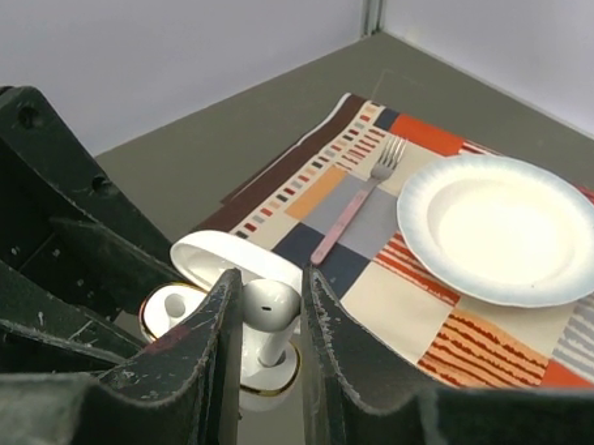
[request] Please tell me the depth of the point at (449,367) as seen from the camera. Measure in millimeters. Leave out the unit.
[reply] 442
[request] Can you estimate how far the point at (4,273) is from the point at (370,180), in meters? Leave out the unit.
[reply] 0.495
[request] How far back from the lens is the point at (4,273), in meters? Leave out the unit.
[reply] 0.151
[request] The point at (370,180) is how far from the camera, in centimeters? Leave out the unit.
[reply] 61.0
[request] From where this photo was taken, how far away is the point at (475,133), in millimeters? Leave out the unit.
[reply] 680
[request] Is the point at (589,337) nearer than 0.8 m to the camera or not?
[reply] Yes
